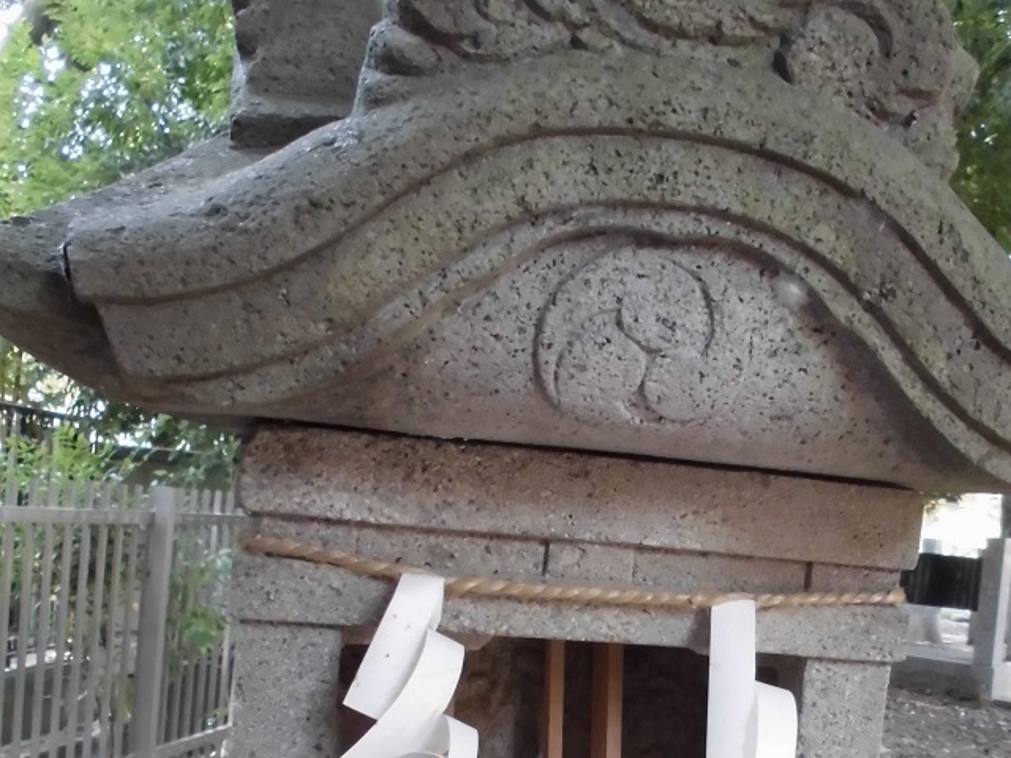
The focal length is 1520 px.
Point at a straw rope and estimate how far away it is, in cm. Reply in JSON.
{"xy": [569, 589], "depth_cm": 104.4}
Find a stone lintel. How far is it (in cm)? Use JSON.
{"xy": [577, 499], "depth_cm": 105.5}
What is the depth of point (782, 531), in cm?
109.6
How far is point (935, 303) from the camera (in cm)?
96.6
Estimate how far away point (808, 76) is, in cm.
96.6
